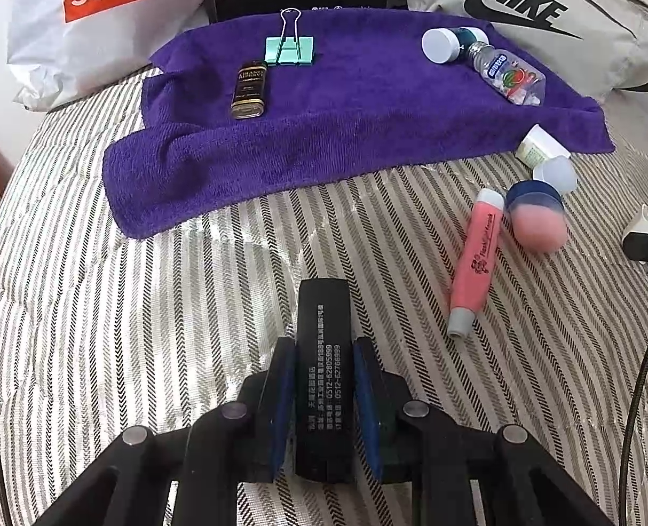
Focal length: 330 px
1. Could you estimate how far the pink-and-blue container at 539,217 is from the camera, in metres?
~0.144 m
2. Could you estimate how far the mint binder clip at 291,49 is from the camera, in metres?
~0.236 m
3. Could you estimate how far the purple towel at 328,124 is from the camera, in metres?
~0.149 m
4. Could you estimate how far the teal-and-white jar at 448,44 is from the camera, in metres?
~0.234 m
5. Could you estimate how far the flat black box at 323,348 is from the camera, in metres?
~0.117 m
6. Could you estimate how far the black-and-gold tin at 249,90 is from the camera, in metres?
~0.204 m
